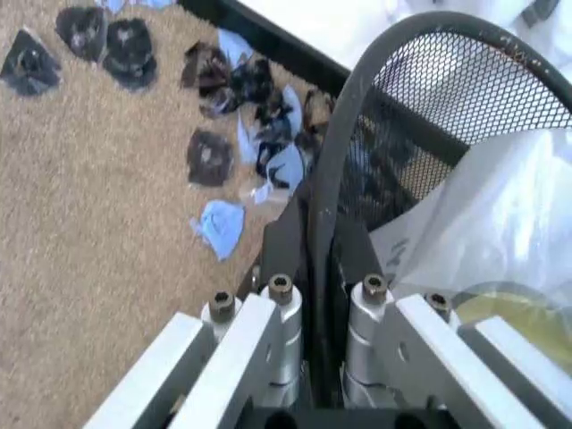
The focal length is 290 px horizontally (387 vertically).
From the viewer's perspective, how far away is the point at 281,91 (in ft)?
1.451

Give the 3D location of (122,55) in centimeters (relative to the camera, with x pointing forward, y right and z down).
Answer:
(38.4, -21.6, -15.9)

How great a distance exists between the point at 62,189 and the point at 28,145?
5.2 centimetres

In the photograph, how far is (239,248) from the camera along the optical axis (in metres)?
0.398

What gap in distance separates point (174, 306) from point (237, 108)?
22.0cm

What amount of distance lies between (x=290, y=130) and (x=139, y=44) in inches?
8.87

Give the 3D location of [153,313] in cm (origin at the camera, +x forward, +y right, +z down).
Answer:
(35.2, -16.0, 8.9)

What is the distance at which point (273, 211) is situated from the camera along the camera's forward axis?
1.359 ft

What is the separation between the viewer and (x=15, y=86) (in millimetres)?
339

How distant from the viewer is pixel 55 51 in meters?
0.359

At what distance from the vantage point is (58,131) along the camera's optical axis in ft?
1.138

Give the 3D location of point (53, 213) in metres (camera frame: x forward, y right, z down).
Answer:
(0.333, -0.268, -0.002)

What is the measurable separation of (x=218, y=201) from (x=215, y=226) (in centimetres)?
2.6

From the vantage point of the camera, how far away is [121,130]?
0.371 metres

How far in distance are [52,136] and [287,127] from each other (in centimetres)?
29.6

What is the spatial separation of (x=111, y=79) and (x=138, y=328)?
0.242 m

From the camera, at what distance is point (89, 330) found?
328 millimetres

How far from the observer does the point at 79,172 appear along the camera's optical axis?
348 mm
